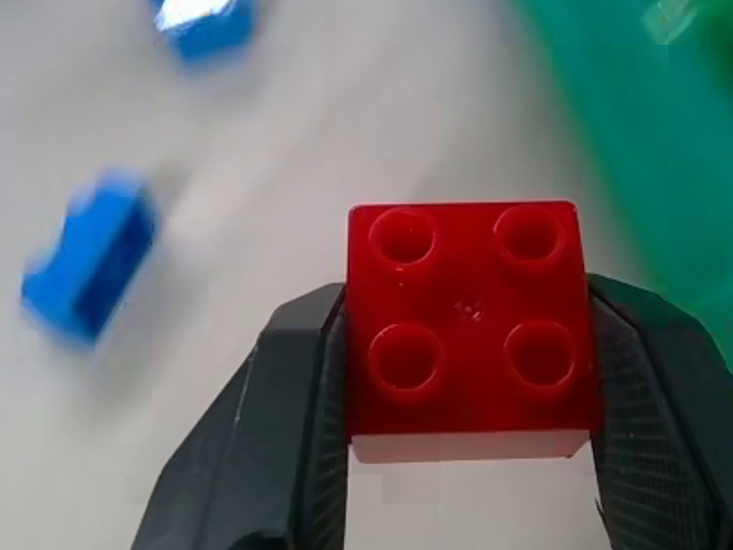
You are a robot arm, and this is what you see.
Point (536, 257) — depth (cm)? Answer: 9.0 centimeters.
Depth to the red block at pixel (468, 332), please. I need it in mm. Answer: About 85 millimeters.
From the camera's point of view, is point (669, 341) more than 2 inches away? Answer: yep
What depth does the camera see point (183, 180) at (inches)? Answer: 7.1 inches, roughly.
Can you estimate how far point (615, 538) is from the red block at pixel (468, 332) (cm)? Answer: Around 2.9 centimeters.
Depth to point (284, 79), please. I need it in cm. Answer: Somewhere near 19.5 centimeters.
